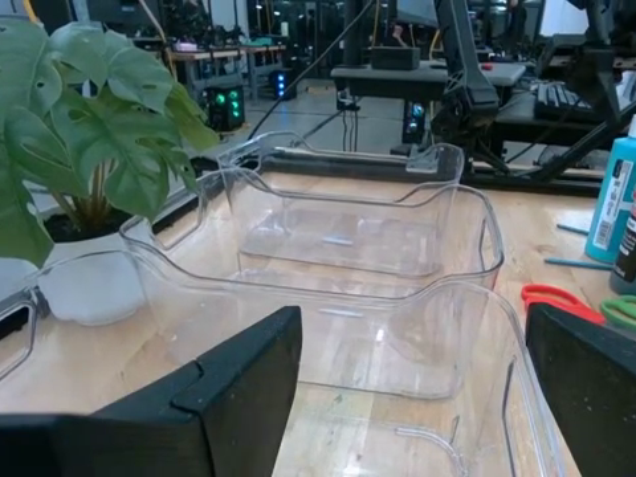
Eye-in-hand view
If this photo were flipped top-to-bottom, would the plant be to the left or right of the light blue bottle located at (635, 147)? left
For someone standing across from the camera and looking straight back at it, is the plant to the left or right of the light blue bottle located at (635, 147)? right
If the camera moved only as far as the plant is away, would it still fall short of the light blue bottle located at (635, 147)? yes
